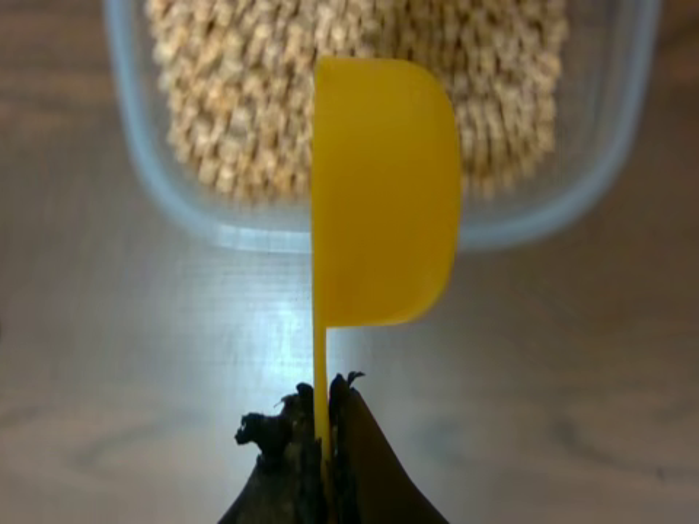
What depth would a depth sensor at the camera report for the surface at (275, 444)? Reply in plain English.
The camera sees the surface at (275, 444) at a depth of 7.4 centimeters.
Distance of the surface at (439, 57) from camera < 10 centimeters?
No.
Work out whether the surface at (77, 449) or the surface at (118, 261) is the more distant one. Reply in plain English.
In this photo, of the surface at (77, 449) and the surface at (118, 261), the more distant one is the surface at (77, 449).
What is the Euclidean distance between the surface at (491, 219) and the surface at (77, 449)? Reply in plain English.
The distance of the surface at (491, 219) from the surface at (77, 449) is about 30.9 centimeters.
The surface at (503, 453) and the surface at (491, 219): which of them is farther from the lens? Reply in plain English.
Comparing the surface at (503, 453) with the surface at (491, 219), the object at greater depth is the surface at (503, 453).
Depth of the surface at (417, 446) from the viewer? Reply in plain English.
The camera is separated from the surface at (417, 446) by 29.4 centimeters.
